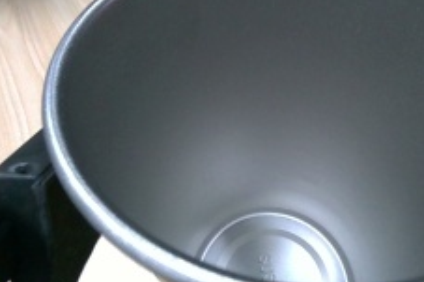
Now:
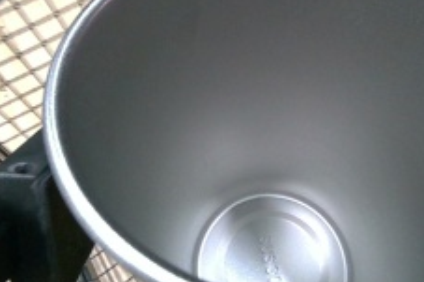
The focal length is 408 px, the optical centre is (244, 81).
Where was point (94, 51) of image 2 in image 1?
on the gripper
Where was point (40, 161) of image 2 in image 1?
on the gripper
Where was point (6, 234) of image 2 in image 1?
on the gripper
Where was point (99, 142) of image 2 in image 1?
on the gripper
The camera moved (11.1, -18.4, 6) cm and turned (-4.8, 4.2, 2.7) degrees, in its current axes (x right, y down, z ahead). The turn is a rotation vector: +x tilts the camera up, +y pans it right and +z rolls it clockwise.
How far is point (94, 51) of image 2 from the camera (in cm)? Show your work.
In image 1: it moves with the camera, so can't triangulate
Depth: about 7.2 cm
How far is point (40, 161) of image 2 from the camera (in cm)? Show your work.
In image 1: it moves with the camera, so can't triangulate
Depth: about 6.6 cm
